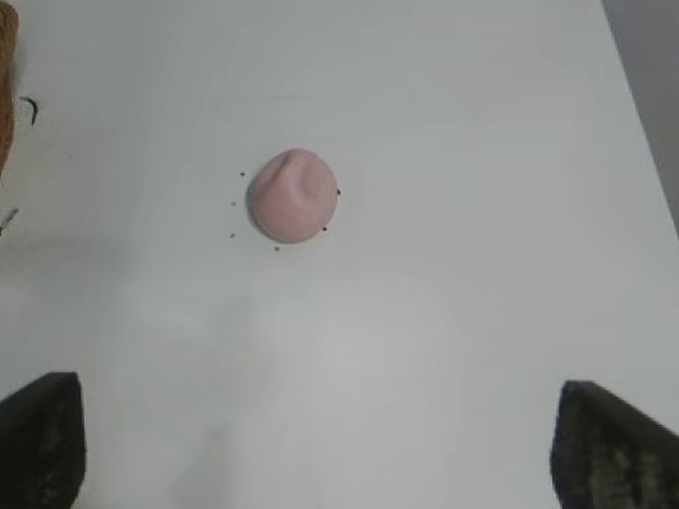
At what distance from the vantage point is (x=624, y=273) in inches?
17.56

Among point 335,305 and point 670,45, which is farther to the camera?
point 670,45

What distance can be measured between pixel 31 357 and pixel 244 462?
0.152 m

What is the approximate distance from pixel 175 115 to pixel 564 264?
31.1 cm

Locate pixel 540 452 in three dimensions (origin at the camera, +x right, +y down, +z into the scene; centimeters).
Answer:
(11.6, 11.4, 38.5)

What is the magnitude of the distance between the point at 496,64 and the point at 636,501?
497mm

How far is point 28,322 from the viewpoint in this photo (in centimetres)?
42.1

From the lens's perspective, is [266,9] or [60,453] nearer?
[60,453]

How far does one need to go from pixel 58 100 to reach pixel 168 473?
1.043 ft

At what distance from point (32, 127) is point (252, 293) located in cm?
23.3

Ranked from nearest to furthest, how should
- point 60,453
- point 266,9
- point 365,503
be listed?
point 60,453 → point 365,503 → point 266,9

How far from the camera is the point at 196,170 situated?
485mm

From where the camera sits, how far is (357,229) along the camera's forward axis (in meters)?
0.459

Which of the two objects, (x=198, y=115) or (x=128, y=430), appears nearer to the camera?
(x=128, y=430)

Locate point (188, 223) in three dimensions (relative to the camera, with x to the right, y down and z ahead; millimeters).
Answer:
(-107, -22, 461)

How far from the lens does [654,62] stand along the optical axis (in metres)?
0.666

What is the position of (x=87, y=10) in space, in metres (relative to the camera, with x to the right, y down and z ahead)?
(-0.225, -0.218, 0.585)

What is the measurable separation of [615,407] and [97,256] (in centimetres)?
39.9

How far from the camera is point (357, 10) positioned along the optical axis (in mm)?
584

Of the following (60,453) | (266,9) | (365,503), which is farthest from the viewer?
(266,9)

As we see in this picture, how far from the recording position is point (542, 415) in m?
0.395

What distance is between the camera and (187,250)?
17.72 inches

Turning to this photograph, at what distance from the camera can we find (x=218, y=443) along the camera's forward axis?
383 mm
